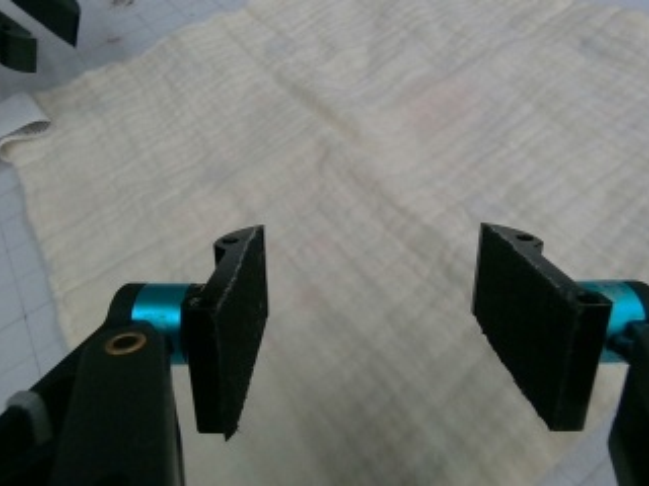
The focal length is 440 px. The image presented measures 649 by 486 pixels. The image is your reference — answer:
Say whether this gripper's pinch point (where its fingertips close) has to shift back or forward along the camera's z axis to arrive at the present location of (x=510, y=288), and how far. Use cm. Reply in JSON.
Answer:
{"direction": "back", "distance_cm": 2.7}

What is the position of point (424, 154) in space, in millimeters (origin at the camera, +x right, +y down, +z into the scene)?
(43, -38, 189)

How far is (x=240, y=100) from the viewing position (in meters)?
0.230

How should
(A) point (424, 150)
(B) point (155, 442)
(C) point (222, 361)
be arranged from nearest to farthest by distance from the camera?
1. (B) point (155, 442)
2. (C) point (222, 361)
3. (A) point (424, 150)

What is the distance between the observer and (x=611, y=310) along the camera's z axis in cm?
6.7

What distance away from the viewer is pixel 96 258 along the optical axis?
0.183 metres

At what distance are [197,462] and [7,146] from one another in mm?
207

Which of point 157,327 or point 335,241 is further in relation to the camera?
point 335,241

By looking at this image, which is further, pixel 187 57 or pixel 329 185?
pixel 187 57

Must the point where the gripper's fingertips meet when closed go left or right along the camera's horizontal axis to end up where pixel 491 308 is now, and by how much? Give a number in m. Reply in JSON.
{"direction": "right", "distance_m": 0.026}

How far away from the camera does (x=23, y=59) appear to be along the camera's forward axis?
0.689ft

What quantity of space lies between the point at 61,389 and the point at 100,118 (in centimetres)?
21.5

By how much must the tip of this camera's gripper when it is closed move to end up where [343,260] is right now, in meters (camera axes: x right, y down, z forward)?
(-0.002, 0.000, 0.052)

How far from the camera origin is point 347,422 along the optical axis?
5.18 inches

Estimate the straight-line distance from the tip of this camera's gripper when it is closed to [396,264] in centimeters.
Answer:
5.1

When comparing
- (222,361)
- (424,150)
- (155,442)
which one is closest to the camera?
(155,442)

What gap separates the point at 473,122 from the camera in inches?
7.74

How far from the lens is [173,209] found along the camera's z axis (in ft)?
0.630

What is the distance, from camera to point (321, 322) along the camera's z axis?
0.151 m

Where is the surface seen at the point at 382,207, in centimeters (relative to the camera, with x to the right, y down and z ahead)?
(2.3, -1.4, 17.6)

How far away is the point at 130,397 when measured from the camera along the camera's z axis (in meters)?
0.054

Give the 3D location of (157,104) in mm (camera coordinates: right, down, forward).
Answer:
(-90, -75, 238)

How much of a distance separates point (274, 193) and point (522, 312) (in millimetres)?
127

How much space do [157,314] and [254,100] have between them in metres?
0.176

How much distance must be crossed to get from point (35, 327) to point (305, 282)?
105 mm

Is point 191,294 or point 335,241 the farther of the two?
point 335,241

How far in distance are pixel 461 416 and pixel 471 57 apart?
0.178m
